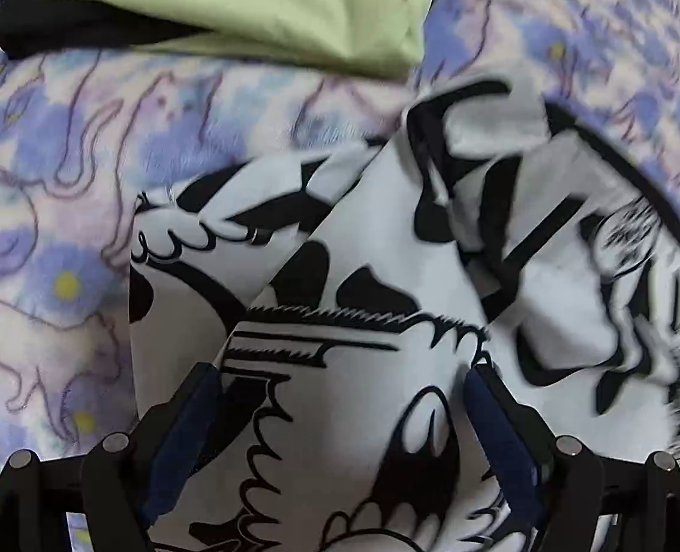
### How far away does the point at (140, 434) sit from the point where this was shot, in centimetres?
About 7.6 centimetres.

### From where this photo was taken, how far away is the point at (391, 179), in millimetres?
About 138 millimetres.

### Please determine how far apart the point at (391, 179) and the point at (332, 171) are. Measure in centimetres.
About 2.6 centimetres.

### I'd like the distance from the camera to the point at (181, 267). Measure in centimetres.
About 13.7 centimetres.

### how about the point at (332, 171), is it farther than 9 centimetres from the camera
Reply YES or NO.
YES.

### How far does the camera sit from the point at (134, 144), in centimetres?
About 13.8 centimetres.

